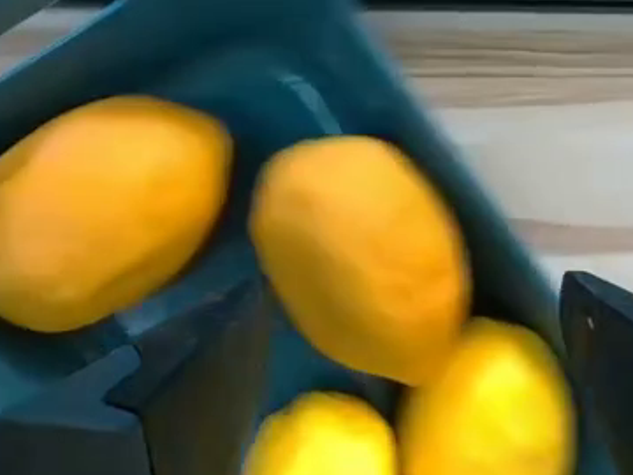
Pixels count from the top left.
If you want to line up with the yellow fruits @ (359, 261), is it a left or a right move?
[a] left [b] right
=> a
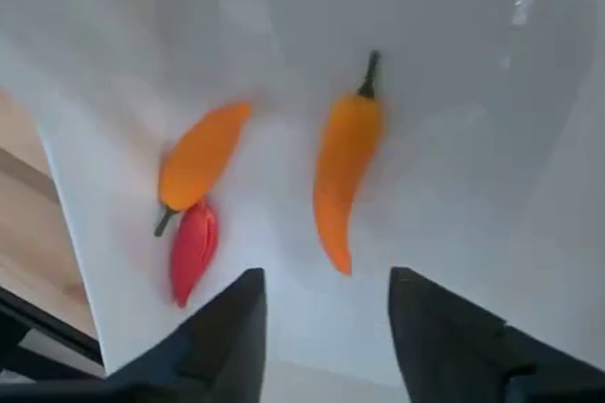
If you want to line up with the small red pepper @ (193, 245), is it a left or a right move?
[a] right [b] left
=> b
